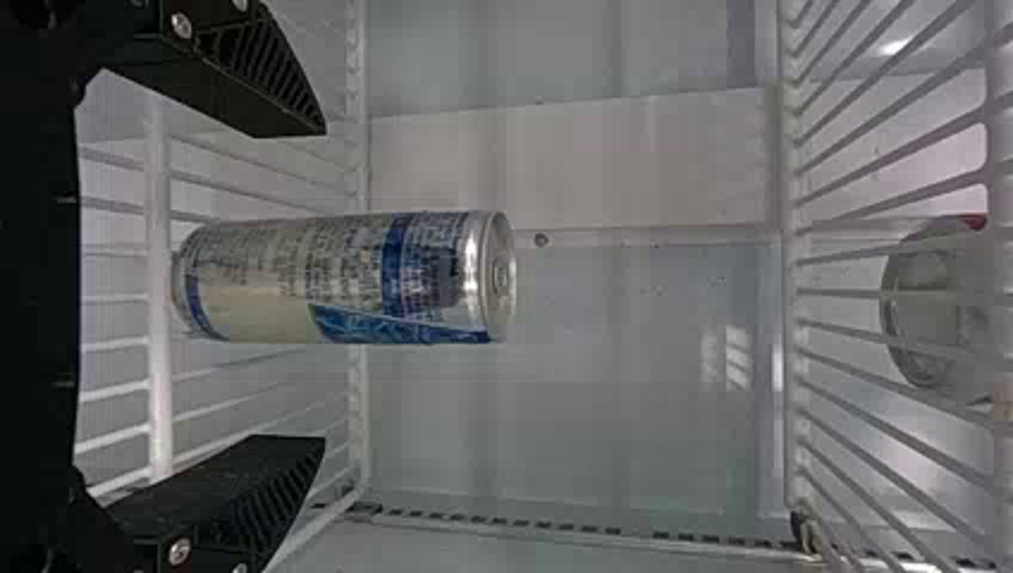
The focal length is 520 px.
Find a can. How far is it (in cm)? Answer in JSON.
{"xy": [393, 278], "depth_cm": 18.4}
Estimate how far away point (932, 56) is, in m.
0.31
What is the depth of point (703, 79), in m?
0.34
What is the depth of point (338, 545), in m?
0.31
